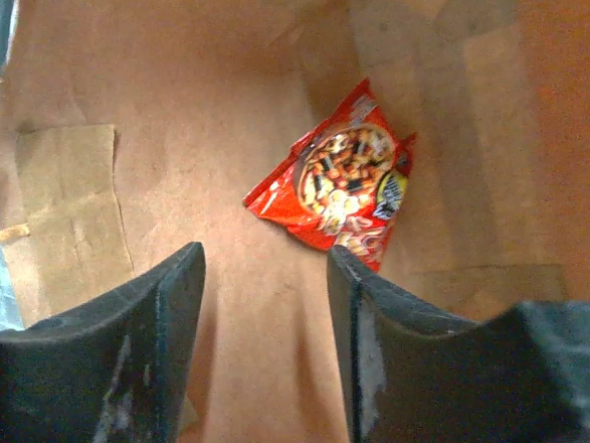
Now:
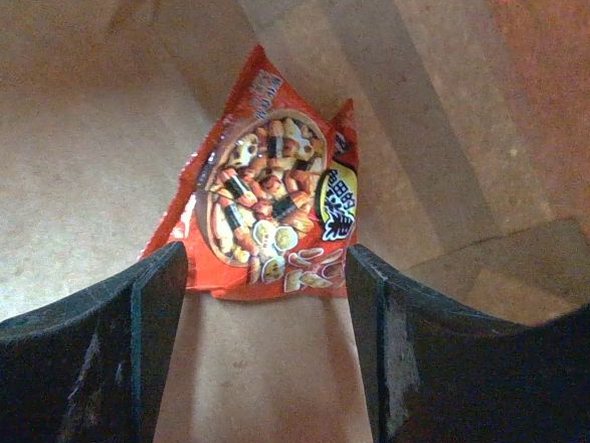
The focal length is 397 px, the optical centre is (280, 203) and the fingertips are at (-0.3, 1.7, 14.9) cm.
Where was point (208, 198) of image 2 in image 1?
[304, 167]
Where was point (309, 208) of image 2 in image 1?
[371, 191]
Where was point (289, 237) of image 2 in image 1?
[353, 205]
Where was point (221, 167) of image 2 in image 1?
[319, 149]
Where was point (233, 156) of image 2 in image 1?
[329, 145]
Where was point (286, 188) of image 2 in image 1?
[360, 174]
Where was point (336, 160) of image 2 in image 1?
[397, 168]
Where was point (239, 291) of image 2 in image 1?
[307, 232]
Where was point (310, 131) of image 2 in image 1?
[385, 143]
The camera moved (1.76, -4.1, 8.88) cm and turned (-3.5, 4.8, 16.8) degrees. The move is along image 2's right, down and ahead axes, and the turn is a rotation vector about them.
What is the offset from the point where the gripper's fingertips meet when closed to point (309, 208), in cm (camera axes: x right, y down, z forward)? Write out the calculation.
In image 1: (371, 191)
Lens distortion: small
With the camera's turn undone = (371, 191) rotated by (3.5, -4.8, -16.8) degrees = (327, 147)
Shift in y = 147 - 208 = -61 px
Pixels from centre = 147 - 203 = -56 px
Depth = (focal length * move down - pixels from centre * move ahead) / shift = (397 * (-4.1) - (-56) * 8.88) / (-61) = (-1627.7 - (-497.28)) / (-61) = -1130.42 / (-61) = 18.5 cm
Right of the camera = (x - centre x) * depth / focal length = (309 - 280) * 18.5 / 397 = 1.4 cm
Down from the camera = (y - centre y) * depth / focal length = (208 - 203) * 18.5 / 397 = 0.2 cm
Offset = (right, down, depth) - fingertips = (1.4, 0.2, 18.5) - (-0.3, 1.7, 14.9) = (1.7, -1.5, 3.6) cm
Between the fingers? no
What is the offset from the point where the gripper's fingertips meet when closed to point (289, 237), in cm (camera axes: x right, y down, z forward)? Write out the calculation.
In image 1: (353, 205)
Lens distortion: small
With the camera's turn undone = (353, 205) rotated by (3.5, -4.8, -16.8) degrees = (314, 165)
Shift in y = 165 - 237 = -72 px
Pixels from centre = 165 - 203 = -38 px
Depth = (focal length * move down - pixels from centre * move ahead) / shift = (397 * (-4.1) - (-38) * 8.88) / (-72) = (-1627.7 - (-337.44)) / (-72) = -1290.26 / (-72) = 17.9 cm
Right of the camera = (x - centre x) * depth / focal length = (289 - 280) * 17.9 / 397 = 0.4 cm
Down from the camera = (y - centre y) * depth / focal length = (237 - 203) * 17.9 / 397 = 1.5 cm
Offset = (right, down, depth) - fingertips = (0.4, 1.5, 17.9) - (-0.3, 1.7, 14.9) = (0.7, -0.2, 3.0) cm
Between the fingers? no
